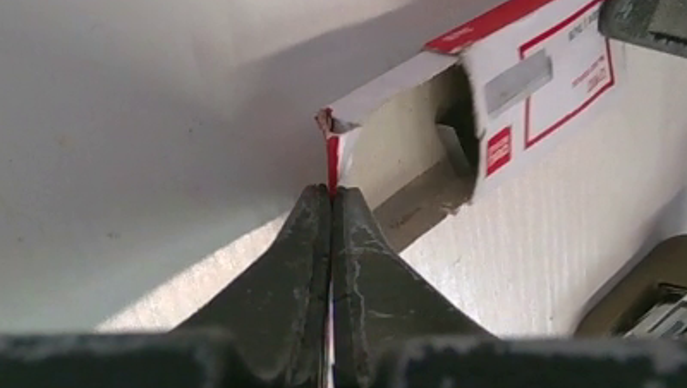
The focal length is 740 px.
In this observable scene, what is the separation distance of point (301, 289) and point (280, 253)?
0.044 feet

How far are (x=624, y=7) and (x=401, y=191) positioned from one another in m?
0.08

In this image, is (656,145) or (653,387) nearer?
(653,387)

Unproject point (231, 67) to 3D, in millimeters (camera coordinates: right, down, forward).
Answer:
(-21, -24, 136)

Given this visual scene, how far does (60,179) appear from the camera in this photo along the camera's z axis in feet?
0.41

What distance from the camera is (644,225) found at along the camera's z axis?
9.97 inches

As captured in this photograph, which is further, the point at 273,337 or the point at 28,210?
the point at 28,210

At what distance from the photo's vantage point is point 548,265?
22.3 centimetres

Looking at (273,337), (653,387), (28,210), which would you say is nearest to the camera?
(653,387)

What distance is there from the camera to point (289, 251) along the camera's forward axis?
0.351 feet

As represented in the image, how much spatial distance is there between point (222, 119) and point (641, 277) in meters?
0.17

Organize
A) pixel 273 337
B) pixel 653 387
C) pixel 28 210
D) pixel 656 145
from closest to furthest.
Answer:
pixel 653 387 → pixel 273 337 → pixel 28 210 → pixel 656 145

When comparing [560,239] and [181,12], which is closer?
[181,12]

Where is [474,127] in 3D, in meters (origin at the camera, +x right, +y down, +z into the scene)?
(0.029, -0.015, 0.164)

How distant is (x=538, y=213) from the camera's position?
0.21 m

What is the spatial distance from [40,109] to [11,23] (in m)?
0.01

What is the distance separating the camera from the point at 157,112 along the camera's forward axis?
13.0 centimetres

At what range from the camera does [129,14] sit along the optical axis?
4.78 inches

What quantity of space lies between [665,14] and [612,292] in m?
0.10

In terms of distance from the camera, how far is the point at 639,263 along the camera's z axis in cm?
25.7

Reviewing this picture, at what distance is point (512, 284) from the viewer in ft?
0.70

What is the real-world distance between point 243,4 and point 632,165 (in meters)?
0.15

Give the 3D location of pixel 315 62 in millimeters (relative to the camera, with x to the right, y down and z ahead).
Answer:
(-6, -27, 148)
